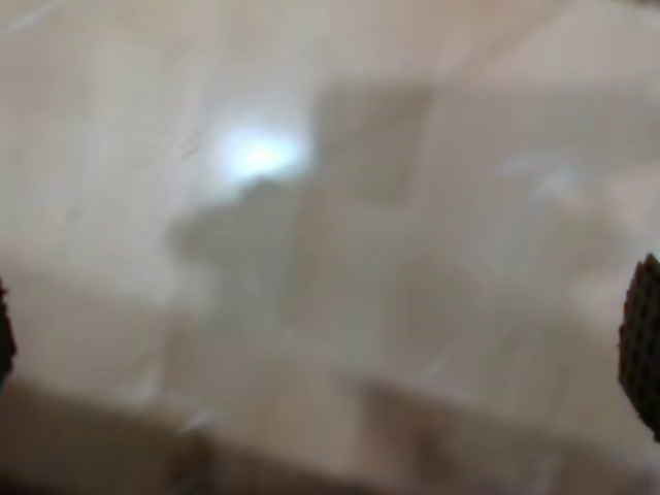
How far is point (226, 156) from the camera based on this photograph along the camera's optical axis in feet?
0.818

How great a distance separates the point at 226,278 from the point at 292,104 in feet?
0.245

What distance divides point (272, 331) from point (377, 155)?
0.083m

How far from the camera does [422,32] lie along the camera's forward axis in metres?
0.245

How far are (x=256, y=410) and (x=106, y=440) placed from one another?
0.207 ft

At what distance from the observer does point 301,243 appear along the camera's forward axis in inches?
9.96

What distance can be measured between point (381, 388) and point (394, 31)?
0.469 ft

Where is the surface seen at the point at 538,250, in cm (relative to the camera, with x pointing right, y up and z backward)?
(8.1, -0.2, -25.4)

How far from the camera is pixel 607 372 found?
0.851 ft

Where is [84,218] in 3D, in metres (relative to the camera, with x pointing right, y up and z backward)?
(-0.101, 0.011, -0.252)

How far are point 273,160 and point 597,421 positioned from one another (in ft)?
0.560

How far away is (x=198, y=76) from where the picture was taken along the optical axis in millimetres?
246

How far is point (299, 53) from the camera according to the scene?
0.245 m

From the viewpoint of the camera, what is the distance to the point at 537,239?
9.97 inches

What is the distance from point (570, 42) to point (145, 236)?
183 millimetres

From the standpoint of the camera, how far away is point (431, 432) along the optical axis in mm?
262

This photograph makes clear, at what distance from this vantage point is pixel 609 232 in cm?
25.3

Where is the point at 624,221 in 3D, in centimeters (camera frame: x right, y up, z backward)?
(11.5, 1.0, -25.3)
